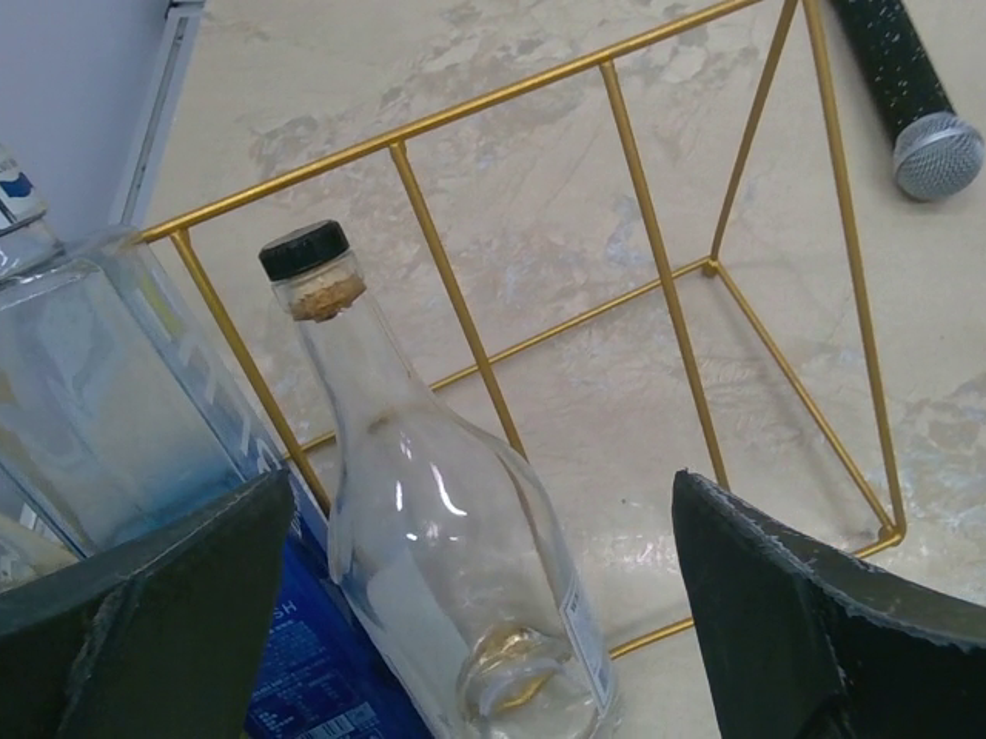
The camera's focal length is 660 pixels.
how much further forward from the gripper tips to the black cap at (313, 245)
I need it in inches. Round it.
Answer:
3 inches
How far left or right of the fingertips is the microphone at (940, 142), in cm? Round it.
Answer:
right: 27 centimetres
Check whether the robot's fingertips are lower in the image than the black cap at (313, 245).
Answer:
yep
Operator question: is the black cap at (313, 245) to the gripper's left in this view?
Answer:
yep
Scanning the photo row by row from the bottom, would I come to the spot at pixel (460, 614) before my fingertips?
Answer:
yep
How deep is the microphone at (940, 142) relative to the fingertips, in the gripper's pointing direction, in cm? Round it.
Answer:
30 centimetres
